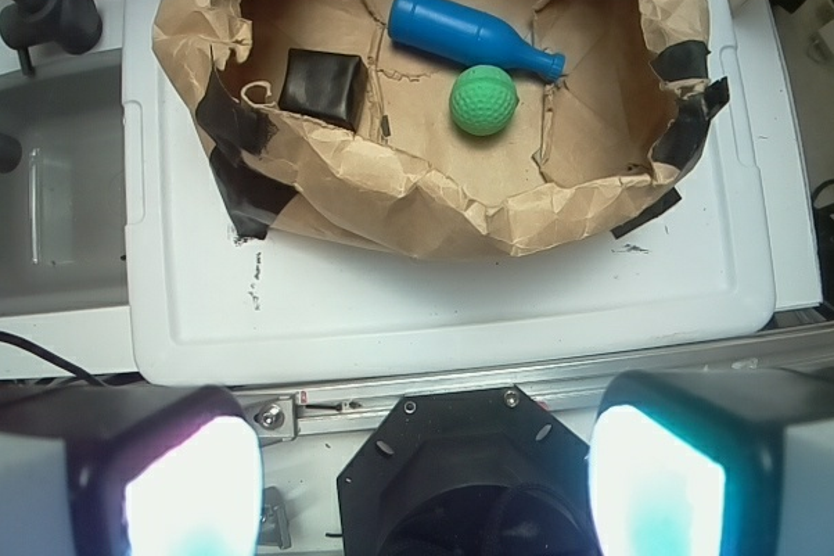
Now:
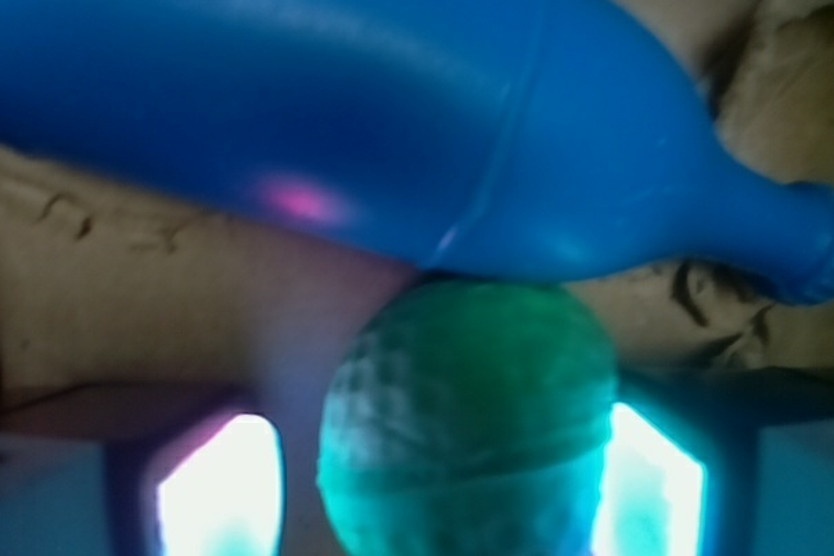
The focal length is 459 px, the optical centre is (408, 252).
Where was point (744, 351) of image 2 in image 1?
[552, 94]
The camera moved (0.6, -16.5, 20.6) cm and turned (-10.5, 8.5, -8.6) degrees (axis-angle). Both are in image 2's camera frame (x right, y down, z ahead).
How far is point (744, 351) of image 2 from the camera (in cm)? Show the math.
Same point in image 1: (552, 94)
Lens distortion: too large to triangulate
Depth by eye ≈ 8.3 cm
